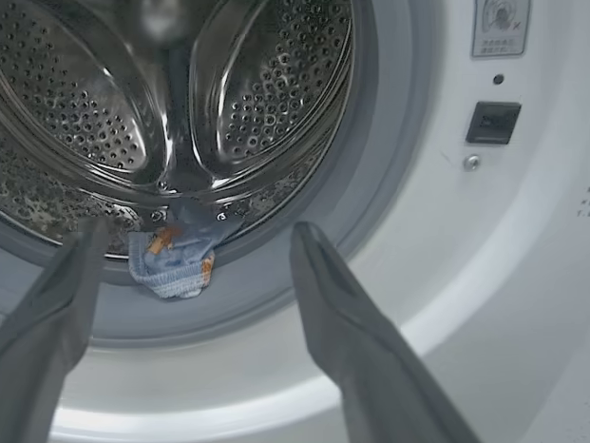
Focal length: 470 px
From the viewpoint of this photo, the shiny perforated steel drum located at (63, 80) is 543 mm away.
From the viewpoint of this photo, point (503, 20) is 220 mm away.
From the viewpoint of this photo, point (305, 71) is 547 mm away.
